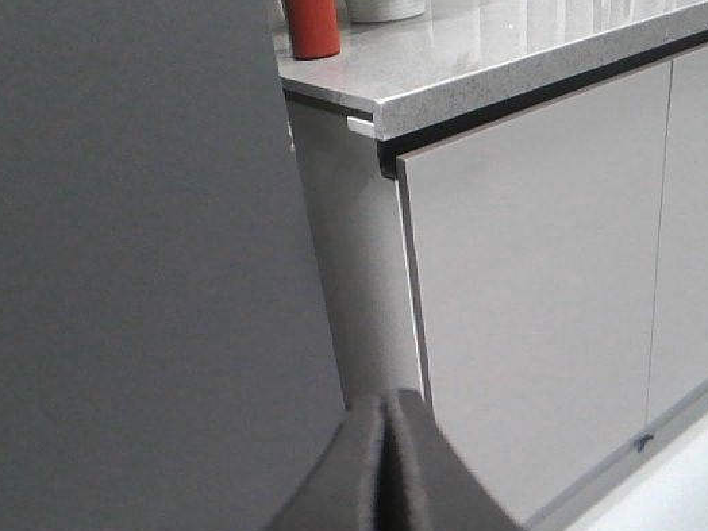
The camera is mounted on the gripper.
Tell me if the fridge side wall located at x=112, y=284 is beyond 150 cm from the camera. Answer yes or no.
no
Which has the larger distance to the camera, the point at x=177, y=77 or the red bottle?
red bottle
